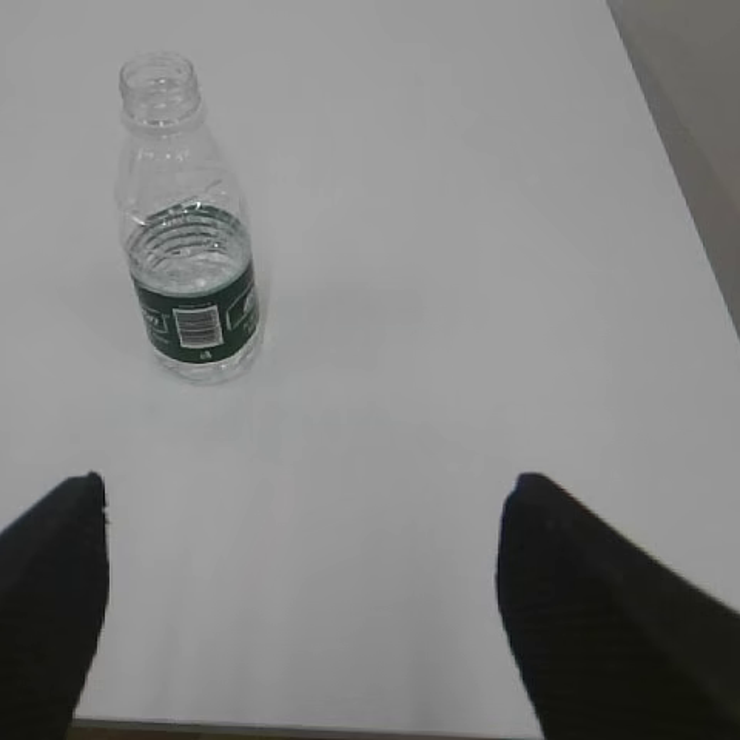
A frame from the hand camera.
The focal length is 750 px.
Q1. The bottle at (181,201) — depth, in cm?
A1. 32 centimetres

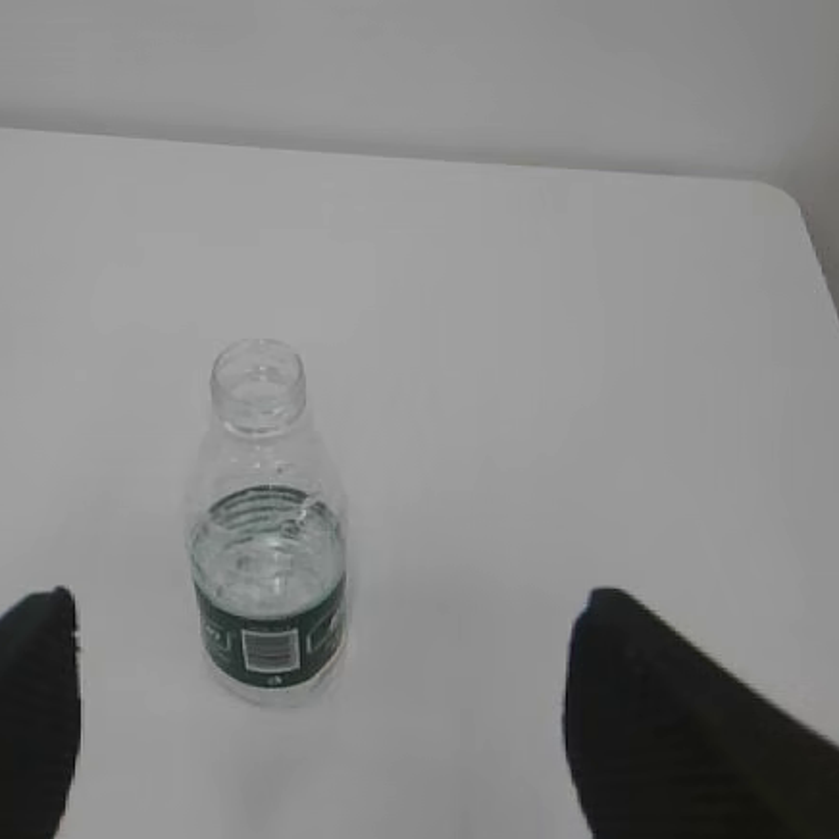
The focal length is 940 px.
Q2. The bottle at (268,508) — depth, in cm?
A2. 31 centimetres

